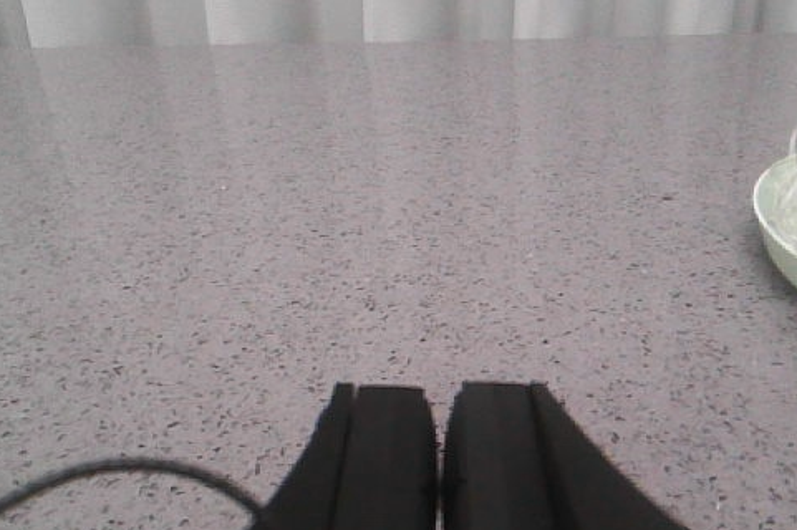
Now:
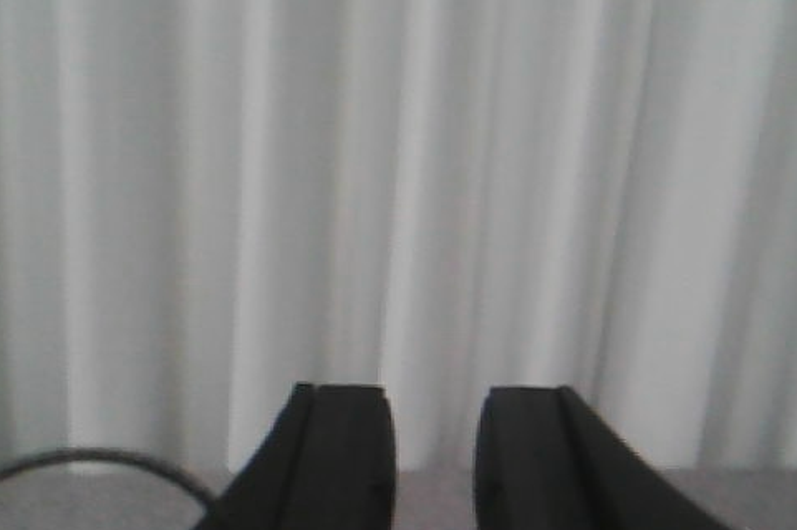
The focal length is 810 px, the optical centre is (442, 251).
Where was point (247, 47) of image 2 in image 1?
out of view
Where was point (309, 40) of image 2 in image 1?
out of view
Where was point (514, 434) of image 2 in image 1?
on the gripper
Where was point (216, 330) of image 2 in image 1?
out of view
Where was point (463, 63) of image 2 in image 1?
out of view
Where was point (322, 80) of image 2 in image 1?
out of view
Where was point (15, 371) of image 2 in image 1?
out of view
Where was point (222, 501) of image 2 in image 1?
on the gripper
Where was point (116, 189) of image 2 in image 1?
out of view
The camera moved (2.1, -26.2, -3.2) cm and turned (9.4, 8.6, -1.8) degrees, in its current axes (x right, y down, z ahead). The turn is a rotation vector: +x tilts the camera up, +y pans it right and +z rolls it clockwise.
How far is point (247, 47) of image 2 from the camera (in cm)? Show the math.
Same point in image 1: out of view, so can't triangulate
Depth by eye ~ 61.6 cm
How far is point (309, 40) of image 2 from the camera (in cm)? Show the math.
Same point in image 1: out of view, so can't triangulate
Depth by eye ~ 62.3 cm
